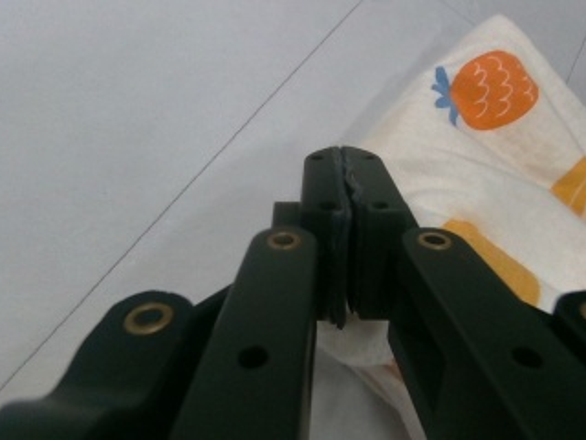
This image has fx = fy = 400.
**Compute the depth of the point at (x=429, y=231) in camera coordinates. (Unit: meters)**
about 0.075m

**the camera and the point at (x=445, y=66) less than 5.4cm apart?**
nope

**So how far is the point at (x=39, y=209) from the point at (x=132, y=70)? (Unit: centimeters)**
about 5.0cm

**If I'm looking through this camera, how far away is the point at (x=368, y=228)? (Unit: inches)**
about 3.0in

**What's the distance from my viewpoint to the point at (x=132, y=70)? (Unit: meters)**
about 0.122m

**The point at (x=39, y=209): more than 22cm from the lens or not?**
nope

